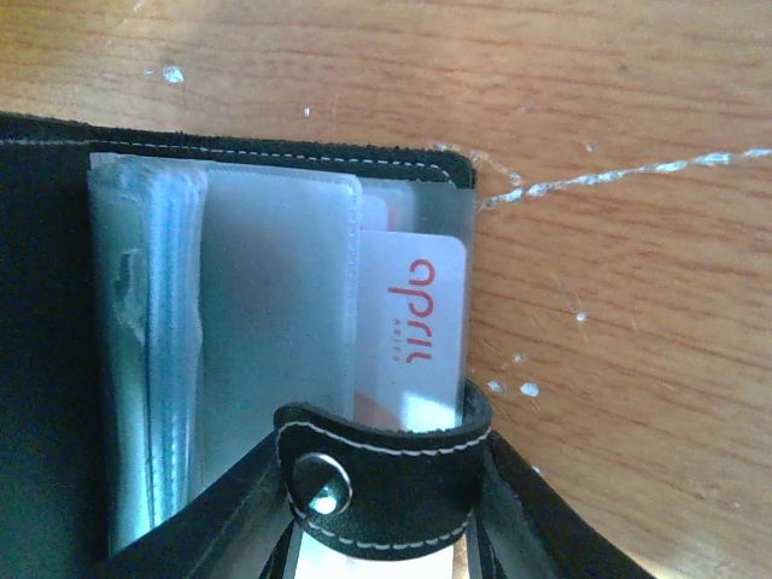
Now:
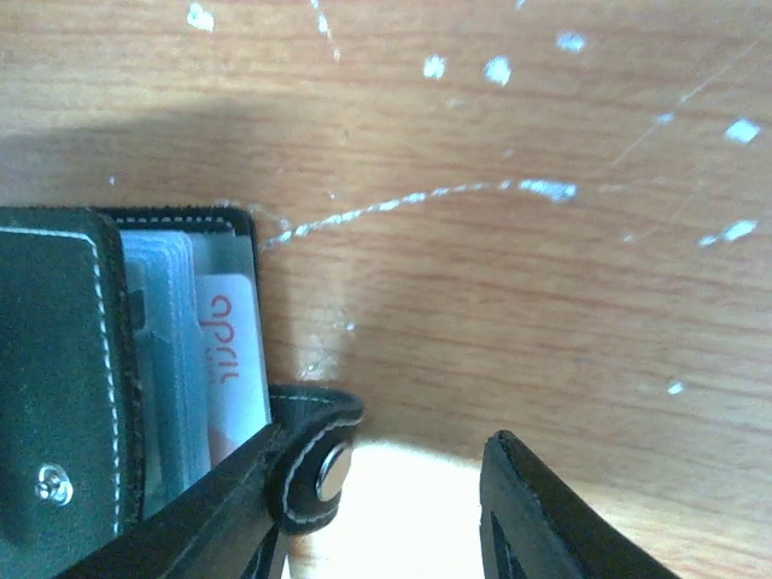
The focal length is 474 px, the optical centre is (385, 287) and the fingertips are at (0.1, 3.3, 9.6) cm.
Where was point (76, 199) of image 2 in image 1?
[264, 131]
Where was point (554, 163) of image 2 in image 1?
out of view
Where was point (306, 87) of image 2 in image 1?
[579, 1]
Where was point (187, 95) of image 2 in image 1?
[413, 9]
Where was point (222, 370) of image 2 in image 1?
[411, 349]
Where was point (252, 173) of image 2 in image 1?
[483, 111]
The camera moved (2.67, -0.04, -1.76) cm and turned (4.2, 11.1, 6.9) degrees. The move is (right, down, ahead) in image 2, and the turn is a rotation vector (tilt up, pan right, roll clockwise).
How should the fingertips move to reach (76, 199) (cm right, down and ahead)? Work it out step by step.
Match in image 1: (264, 131)
Lens distortion: small
Corrected for the turn = (264, 131) rotated by (-4.2, -11.1, -6.9) degrees = (146, 181)
Disparity in x = 146 - 76 = 70 px
Pixels from centre = 146 - 385 = -239 px
Depth = (focal length · move right - pixels from centre · move ahead) / disparity = (474 · 2.67 - (-239) · (-1.76)) / 70 = (1265.58 - 420.64) / 70 = 844.94 / 70 = 12.1 cm
Right of the camera = (x - centre x) · depth / focal length = (76 - 385) · 12.1 / 474 = -7.9 cm
Down from the camera = (y - centre y) · depth / focal length = (199 - 287) · 12.1 / 474 = -2.2 cm
From the fingertips = (right, down, depth) - fingertips = (-7.9, -2.2, 12.1) - (0.1, 3.3, 9.6) = (-8.0, -5.5, 2.5) cm
Is that point where the fingertips would close? no
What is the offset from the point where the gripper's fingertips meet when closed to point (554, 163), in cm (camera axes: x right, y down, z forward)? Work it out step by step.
Match in image 1: out of view, so can't triangulate
Depth ≈ 9.2 cm
Right of the camera = (x - centre x) · depth / focal length = (554 - 385) · 9.2 / 474 = 3.3 cm
Down from the camera = (y - centre y) · depth / focal length = (163 - 287) · 9.2 / 474 = -2.4 cm
From the fingertips = (right, down, depth) - fingertips = (3.3, -2.4, 9.2) - (0.1, 3.3, 9.6) = (3.2, -5.7, -0.4) cm
Is that point where the fingertips would close? no
